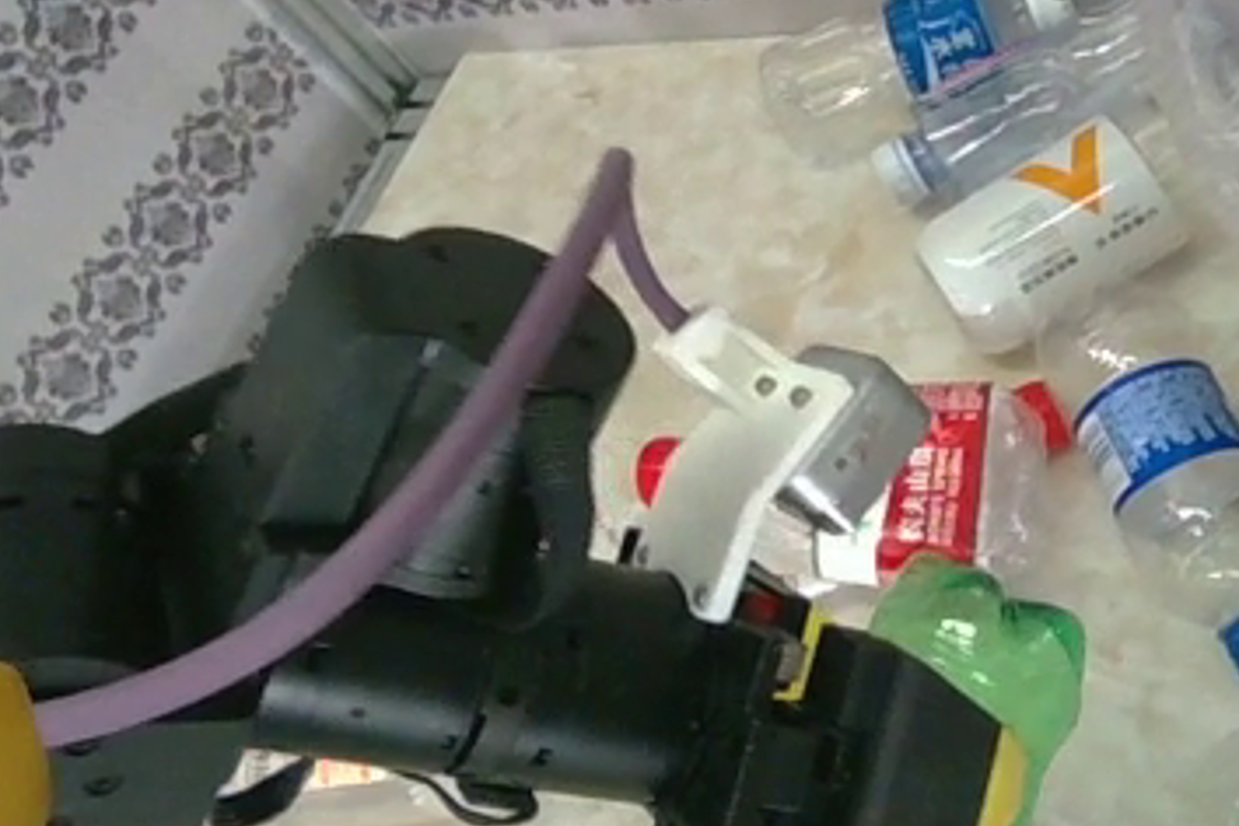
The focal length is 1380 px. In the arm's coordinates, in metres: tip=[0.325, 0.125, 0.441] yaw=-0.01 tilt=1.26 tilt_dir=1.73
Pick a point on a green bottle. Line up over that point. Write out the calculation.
Green bottle: pixel (1016, 663)
Going straight down, the gripper lands: below the picture
Offset right in the picture ≈ -0.053 m
Offset up in the picture ≈ 0.132 m
Picture right, in the arm's axes = (cos(yaw), sin(yaw)) = (cos(-0.01), sin(-0.01)) = (1.000, -0.010)
Picture up, in the arm's axes = (-sin(yaw), cos(yaw)) = (0.010, 1.000)
Move = offset right * picture right + offset up * picture up = -0.053 * (1.000, -0.010) + 0.132 * (0.010, 1.000) = (-0.052, 0.133) m
New position = tip + move = (0.325, 0.125) + (-0.052, 0.133) = (0.273, 0.258) m
Distance to move = sqrt((-0.052)^2 + 0.133^2) = 0.143 m
Lined up already (within 0.02 m)? 0.143 >= 0.02, so no
